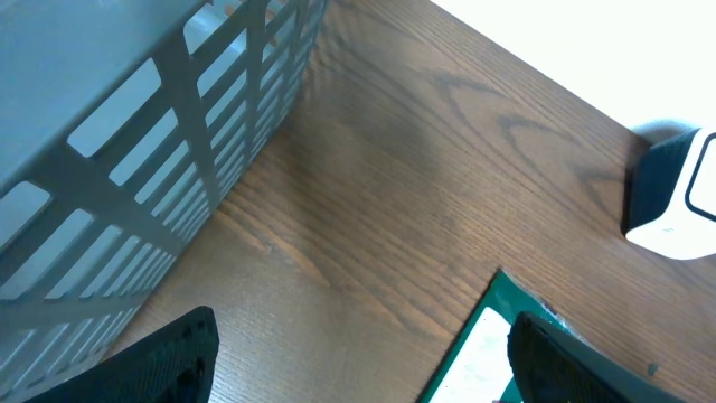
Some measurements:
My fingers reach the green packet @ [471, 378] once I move 9.9 cm right, 20.9 cm down and 14.8 cm forward.
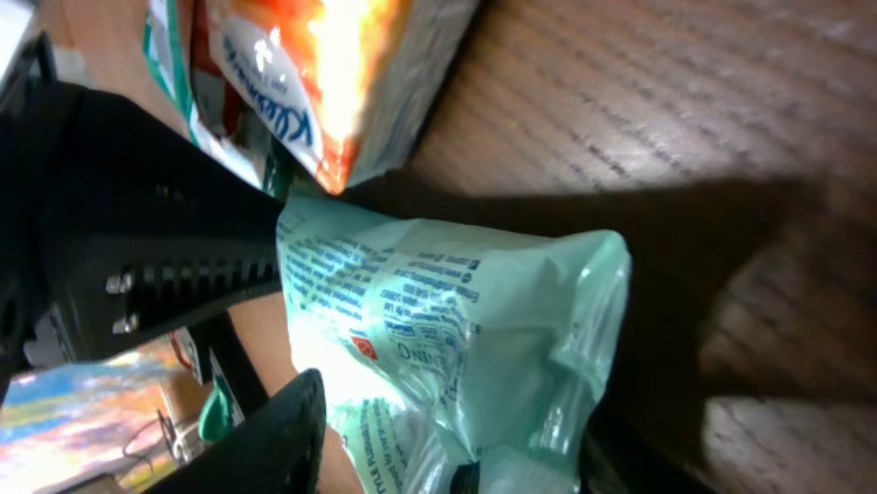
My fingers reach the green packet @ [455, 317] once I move 0.4 cm right, 2.6 cm up and 0.4 cm back.
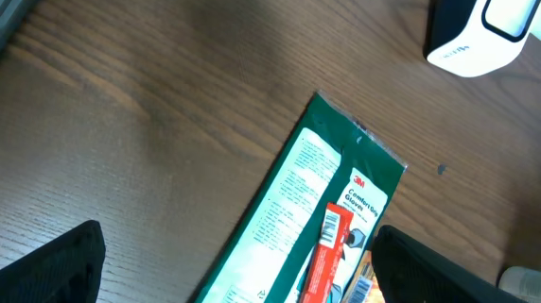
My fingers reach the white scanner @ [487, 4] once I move 27.0 cm right, 5.4 cm up and 29.0 cm forward.
